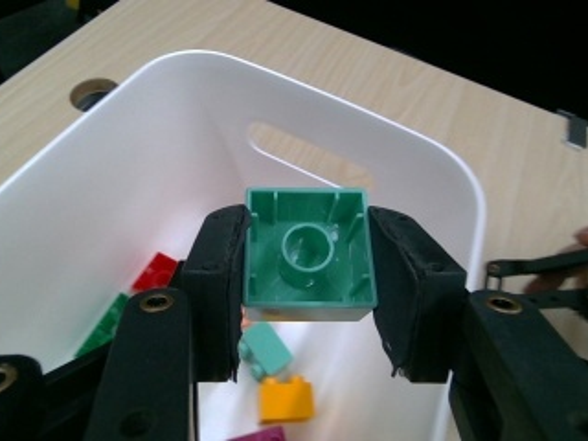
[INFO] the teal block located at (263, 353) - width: 2.6 cm
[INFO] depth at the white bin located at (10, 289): 18.2 cm
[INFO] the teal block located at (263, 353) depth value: 24.4 cm
